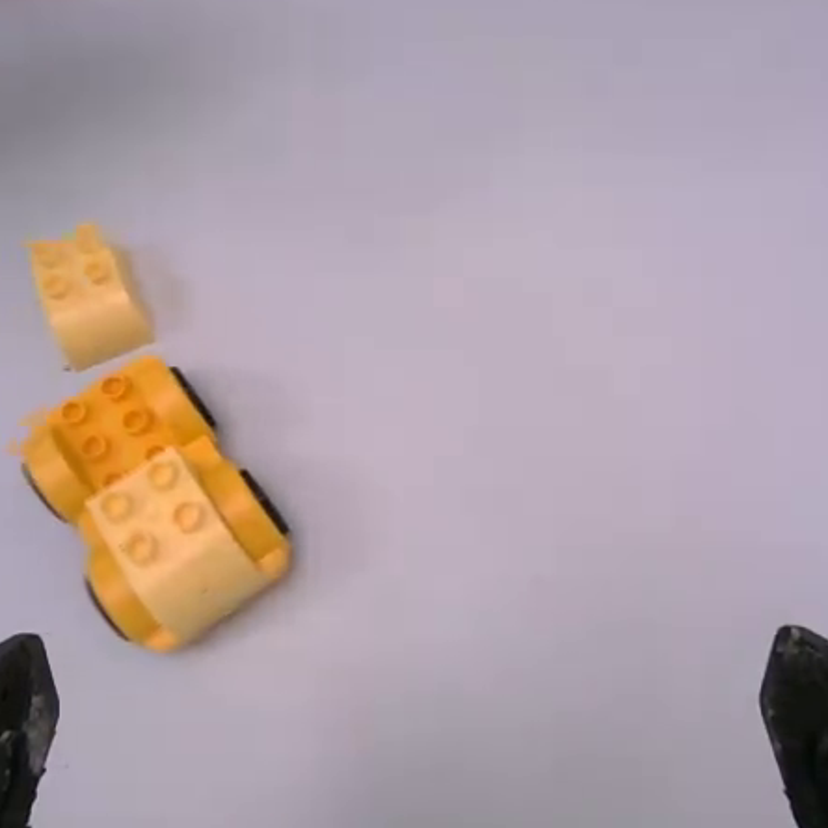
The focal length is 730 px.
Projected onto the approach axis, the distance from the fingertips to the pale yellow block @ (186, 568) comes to 4 in.
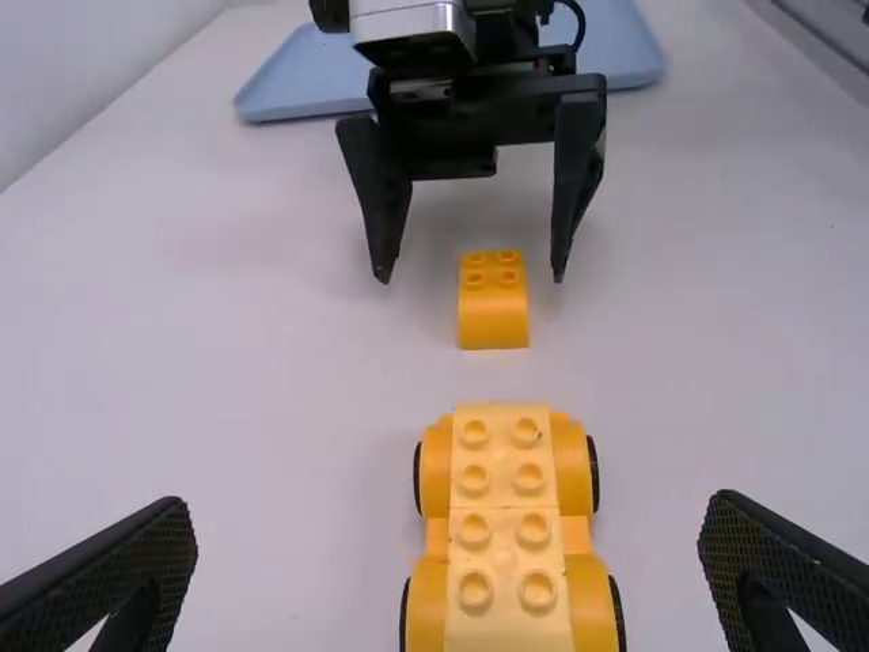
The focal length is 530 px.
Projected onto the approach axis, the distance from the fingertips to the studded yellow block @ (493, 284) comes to 6 in.
